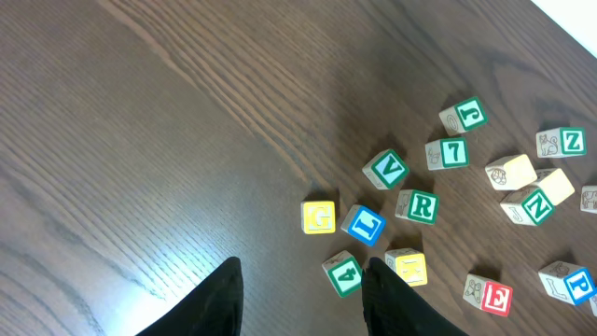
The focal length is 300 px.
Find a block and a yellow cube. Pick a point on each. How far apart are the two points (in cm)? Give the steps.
Block: at (510, 171), depth ~ 31.3 cm
Yellow cube: at (318, 211), depth ~ 29.2 cm
Gap across the image ~ 20.6 cm
Depth gap = 31.3 - 29.2 = 2.1 cm
Straight-line distance = sqrt(gap across the image**2 + depth gap**2) = sqrt(20.6**2 + 2.1**2) = 20.7 cm
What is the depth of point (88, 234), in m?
0.30
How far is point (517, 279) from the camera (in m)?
0.34
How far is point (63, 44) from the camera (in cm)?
31.1
